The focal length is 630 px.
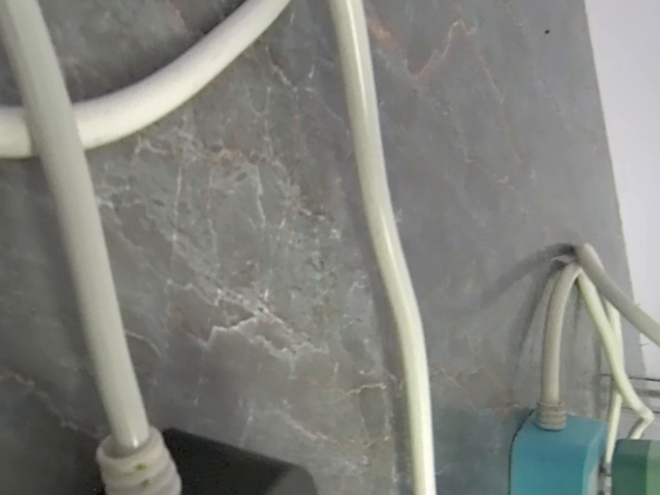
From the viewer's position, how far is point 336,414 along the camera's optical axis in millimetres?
195

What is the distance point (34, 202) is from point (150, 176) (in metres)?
0.03

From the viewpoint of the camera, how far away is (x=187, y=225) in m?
0.14

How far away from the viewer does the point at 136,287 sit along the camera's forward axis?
4.79 inches

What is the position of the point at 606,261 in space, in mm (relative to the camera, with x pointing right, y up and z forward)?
(177, -15, 527)

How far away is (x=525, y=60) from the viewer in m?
0.34

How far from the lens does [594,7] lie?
44.2 centimetres

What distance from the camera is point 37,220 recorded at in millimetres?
101

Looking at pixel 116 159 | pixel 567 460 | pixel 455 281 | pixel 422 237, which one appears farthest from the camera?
pixel 567 460

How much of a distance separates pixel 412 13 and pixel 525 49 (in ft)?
0.39

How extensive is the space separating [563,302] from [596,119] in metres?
0.13

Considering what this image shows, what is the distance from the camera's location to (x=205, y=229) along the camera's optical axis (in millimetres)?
141

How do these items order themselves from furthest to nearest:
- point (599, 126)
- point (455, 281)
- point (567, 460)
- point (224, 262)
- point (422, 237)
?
point (599, 126) > point (567, 460) > point (455, 281) > point (422, 237) > point (224, 262)

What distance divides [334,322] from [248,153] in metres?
0.06

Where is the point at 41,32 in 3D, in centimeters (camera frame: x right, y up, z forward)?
(-4.3, 3.1, 9.4)

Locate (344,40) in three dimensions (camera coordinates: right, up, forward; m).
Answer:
(0.001, 0.044, 0.167)

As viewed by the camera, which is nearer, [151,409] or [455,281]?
[151,409]

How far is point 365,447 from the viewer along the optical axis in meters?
0.21

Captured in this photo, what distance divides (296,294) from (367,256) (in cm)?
4.0

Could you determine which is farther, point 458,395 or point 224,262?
point 458,395

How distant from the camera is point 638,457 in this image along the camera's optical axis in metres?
0.36

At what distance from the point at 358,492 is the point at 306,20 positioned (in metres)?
0.13

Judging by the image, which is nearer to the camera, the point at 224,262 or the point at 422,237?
the point at 224,262
